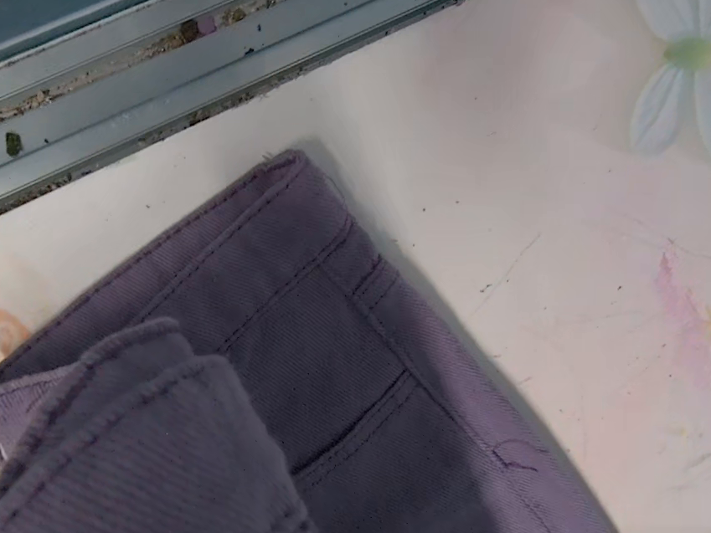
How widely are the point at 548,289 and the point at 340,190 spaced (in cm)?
11.4

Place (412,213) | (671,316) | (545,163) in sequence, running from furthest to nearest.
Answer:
(671,316) > (545,163) > (412,213)

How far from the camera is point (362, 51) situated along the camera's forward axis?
0.821 feet

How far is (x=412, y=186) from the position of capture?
0.844 feet

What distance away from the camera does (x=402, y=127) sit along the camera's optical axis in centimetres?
25.6

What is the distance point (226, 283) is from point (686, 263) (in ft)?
0.78

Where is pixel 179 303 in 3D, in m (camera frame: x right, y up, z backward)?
(-0.070, -0.014, -0.216)

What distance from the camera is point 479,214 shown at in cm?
27.0

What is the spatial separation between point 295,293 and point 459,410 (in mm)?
93

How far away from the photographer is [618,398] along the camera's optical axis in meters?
0.30

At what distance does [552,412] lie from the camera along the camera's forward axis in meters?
0.29

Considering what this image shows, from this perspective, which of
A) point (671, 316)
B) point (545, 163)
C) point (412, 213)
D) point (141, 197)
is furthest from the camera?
point (671, 316)

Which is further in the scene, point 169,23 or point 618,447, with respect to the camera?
point 618,447

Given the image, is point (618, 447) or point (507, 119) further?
point (618, 447)

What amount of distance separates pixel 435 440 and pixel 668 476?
14.9 centimetres

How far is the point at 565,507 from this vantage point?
0.924 feet

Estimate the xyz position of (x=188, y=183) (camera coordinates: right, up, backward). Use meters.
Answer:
(-0.067, 0.029, -0.222)

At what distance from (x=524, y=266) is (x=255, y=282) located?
0.13 metres

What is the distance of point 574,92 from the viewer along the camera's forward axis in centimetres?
28.8

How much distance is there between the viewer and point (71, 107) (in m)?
0.24

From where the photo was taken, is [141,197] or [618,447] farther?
[618,447]

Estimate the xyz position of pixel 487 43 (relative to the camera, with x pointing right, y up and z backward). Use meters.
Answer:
(0.055, 0.088, -0.271)

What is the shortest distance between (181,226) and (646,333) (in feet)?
0.78
